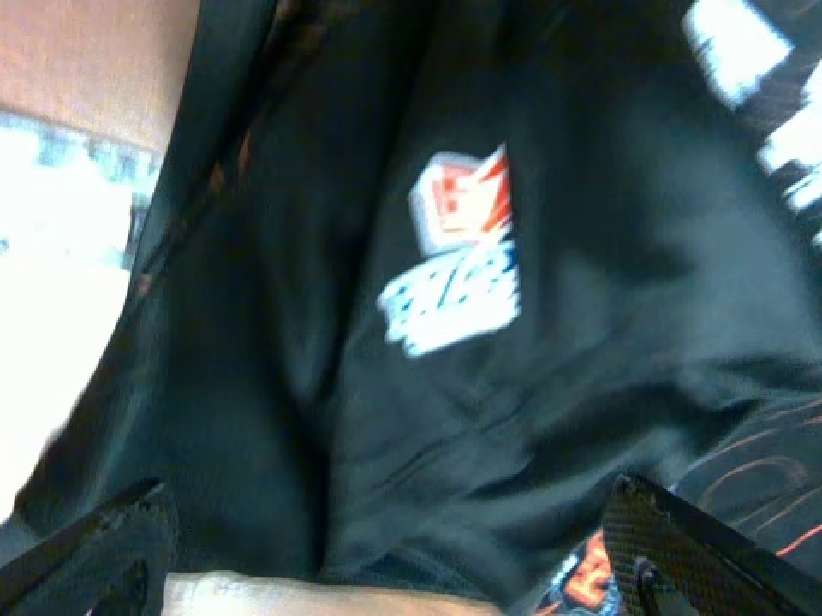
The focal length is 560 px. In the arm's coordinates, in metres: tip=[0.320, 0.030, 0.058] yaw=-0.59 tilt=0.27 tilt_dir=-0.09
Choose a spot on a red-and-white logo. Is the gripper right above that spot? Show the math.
Red-and-white logo: pixel (458, 240)
Where the gripper would land: (329, 348)
Offset right in the image ≈ 0.037 m
Offset up in the image ≈ 0.031 m
Image right, in the arm's axes = (cos(yaw), sin(yaw)) = (cos(-0.59), sin(-0.59)) = (0.831, -0.556)
Image up, in the arm's axes = (-sin(yaw), cos(yaw)) = (0.556, 0.831)
Move = offset right × image right + offset up × image up = 0.037 × (0.831, -0.556) + 0.031 × (0.556, 0.831) = (0.048, 0.005) m
Goal = tip + move = (0.320, 0.030) + (0.048, 0.005) = (0.368, 0.035) m
Length of the move = √(0.048² + 0.005²) = 0.048 m
Lined up (within 0.02 m)? 0.048 ≥ 0.02, so no
